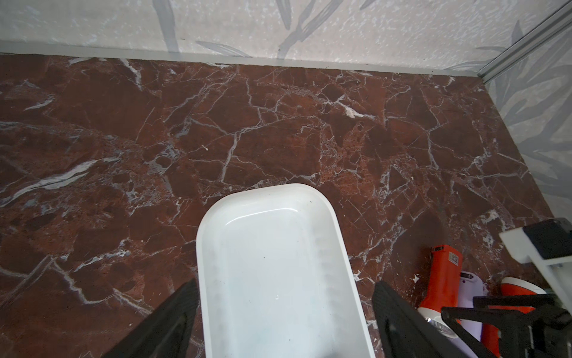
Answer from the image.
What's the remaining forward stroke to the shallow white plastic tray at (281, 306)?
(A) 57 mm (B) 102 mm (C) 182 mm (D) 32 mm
B
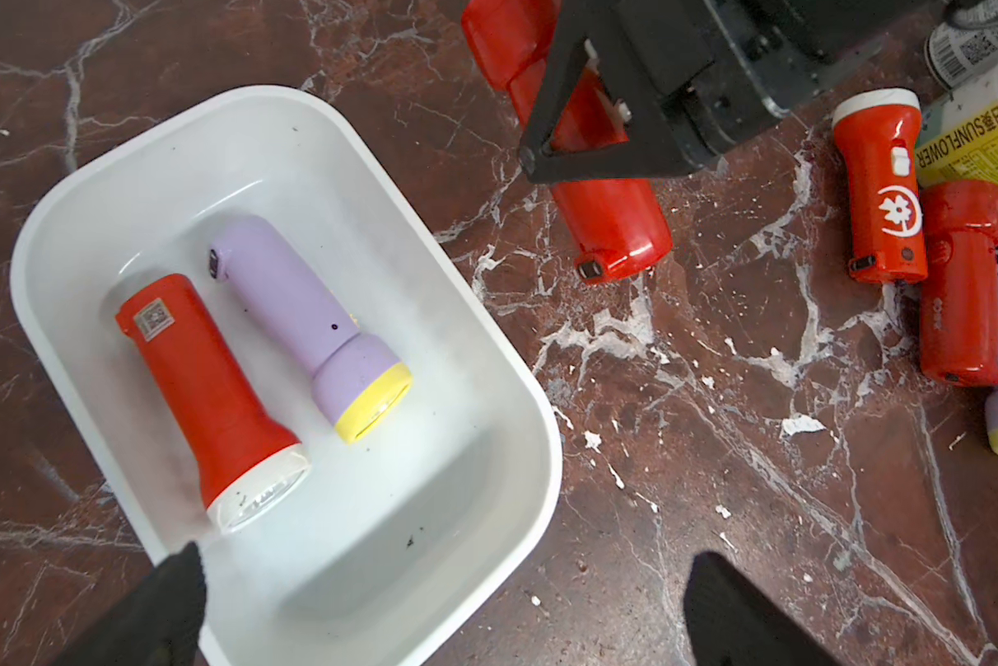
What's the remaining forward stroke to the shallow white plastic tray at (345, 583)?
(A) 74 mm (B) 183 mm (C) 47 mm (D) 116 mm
D
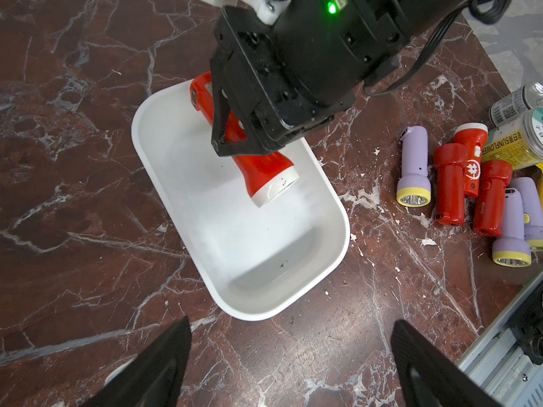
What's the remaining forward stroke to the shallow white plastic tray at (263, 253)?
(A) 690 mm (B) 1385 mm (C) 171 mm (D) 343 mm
C
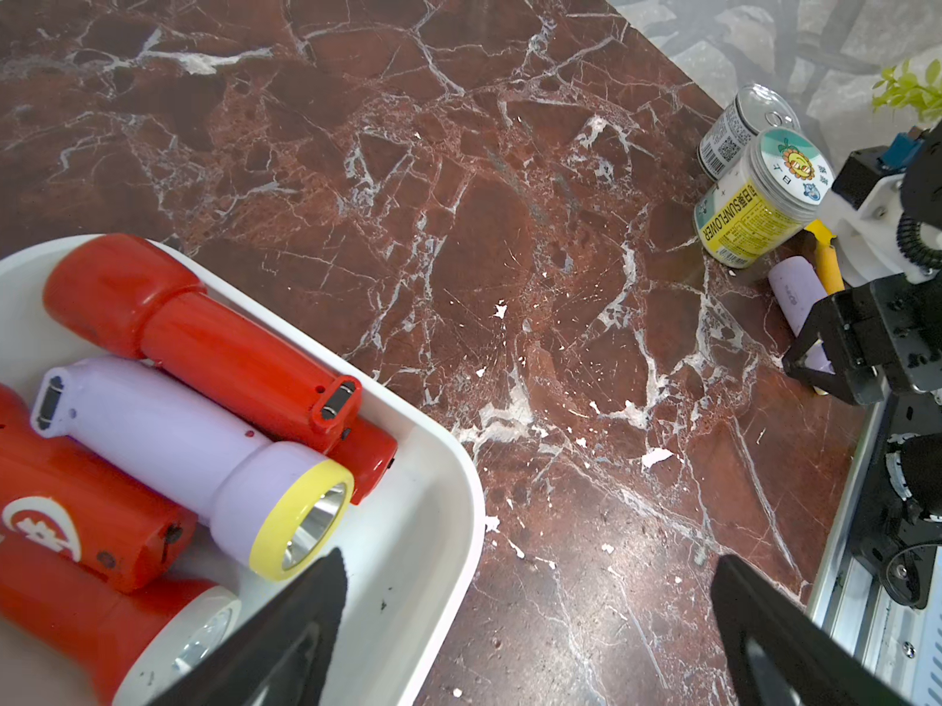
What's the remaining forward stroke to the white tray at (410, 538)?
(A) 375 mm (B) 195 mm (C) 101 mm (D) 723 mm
C
